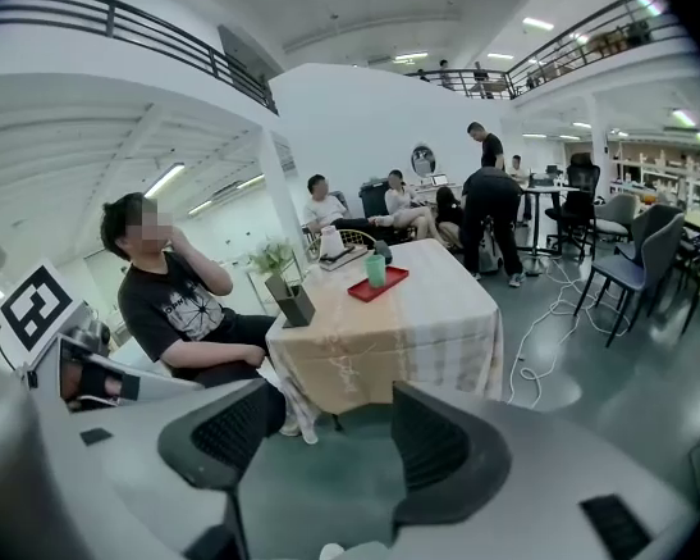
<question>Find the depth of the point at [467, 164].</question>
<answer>3.07 m</answer>
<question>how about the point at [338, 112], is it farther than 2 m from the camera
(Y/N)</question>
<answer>Y</answer>
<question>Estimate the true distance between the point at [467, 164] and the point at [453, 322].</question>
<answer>4.01 m</answer>
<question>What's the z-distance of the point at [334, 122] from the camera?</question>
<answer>2.85 m</answer>
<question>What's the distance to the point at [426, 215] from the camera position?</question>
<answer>2.21 m</answer>
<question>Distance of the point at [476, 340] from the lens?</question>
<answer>0.41 m</answer>
